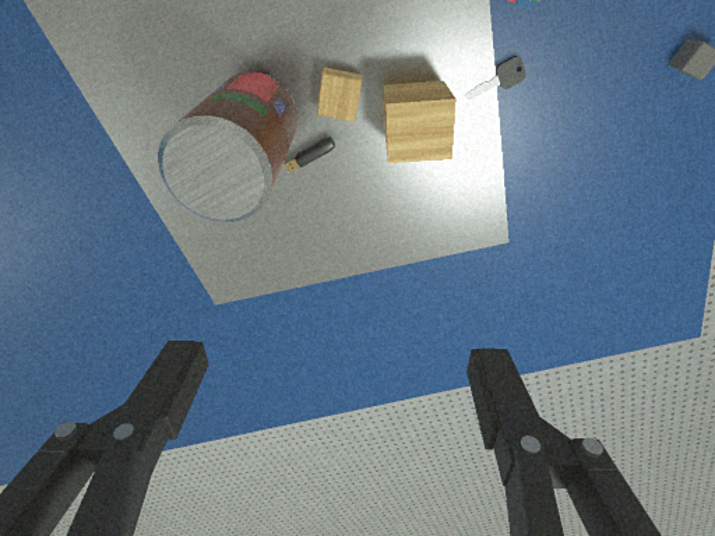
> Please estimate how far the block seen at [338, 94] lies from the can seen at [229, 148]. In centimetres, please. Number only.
11.6
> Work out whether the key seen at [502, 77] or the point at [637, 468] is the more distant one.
point at [637, 468]
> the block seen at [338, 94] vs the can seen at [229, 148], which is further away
block
